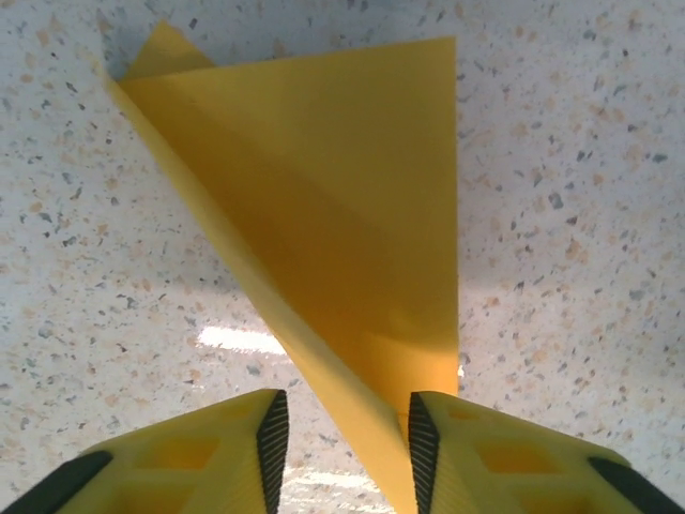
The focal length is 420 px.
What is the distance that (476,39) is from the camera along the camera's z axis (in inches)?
3.85

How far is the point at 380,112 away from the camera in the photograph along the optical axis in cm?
10.1

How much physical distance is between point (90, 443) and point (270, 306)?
0.077 m

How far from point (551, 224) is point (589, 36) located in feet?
0.151

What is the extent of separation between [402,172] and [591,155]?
5.0cm

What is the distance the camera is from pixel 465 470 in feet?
0.201

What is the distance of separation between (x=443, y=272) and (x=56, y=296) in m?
0.108

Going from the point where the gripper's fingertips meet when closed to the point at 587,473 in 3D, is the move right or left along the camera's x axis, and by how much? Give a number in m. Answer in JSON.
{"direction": "right", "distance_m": 0.034}

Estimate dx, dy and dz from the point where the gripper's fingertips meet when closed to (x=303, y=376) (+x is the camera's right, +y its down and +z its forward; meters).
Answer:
(-0.013, 0.002, 0.032)

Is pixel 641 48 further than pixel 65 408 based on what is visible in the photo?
No

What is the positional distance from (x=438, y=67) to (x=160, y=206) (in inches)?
3.07

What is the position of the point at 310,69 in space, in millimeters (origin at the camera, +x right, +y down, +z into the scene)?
(-7, -44, 98)

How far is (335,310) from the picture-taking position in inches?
4.60

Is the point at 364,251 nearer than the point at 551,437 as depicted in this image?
No

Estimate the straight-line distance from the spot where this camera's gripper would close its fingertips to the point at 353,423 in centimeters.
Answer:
4.0

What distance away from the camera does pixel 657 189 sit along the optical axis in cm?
11.1

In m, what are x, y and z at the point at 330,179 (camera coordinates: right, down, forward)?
(-0.003, -0.019, 0.106)

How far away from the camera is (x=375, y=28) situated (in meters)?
0.097

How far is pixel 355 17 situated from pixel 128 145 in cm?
6.3

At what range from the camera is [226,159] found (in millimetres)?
103

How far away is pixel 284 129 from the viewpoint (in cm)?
10.1

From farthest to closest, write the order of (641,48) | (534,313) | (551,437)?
1. (534,313)
2. (641,48)
3. (551,437)

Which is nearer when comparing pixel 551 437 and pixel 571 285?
pixel 551 437

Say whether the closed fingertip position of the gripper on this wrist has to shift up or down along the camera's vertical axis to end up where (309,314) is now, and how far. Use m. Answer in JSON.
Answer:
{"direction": "up", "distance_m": 0.018}

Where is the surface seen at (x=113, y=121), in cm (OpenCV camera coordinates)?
(-5.6, -3.3, 10.1)

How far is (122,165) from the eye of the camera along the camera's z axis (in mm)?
105

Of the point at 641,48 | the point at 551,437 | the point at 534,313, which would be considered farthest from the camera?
the point at 534,313
